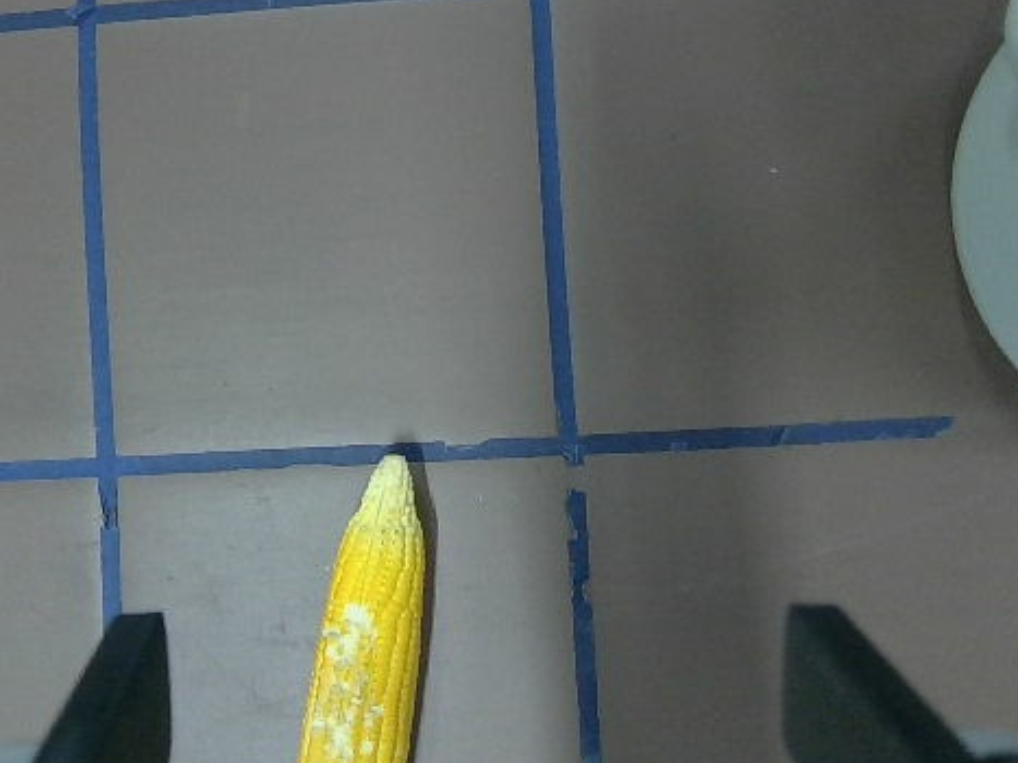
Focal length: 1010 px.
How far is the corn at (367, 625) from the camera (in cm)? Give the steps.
Real span ≈ 4.7 cm
Opposite edges: (323, 620), (420, 632)
Span in pixels = √((420 - 323)² + (632 - 620)²) = 98 px
Depth = focal length · real span / span in pixels = 1010 · 4.7 / 98 = 48.4 cm
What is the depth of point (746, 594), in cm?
49.3
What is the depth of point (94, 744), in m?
0.112
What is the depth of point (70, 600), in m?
0.522
